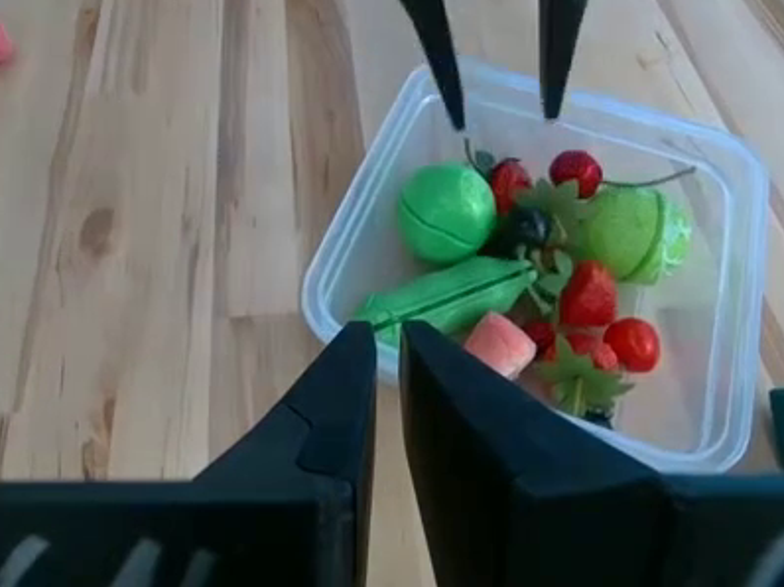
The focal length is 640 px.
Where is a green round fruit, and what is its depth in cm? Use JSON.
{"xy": [448, 197], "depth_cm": 34.5}
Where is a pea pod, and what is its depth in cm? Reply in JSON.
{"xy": [479, 286], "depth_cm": 32.4}
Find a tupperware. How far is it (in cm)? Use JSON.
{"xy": [684, 414], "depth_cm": 32.2}
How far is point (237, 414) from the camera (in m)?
0.325
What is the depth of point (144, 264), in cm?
37.6
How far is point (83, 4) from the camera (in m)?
0.517
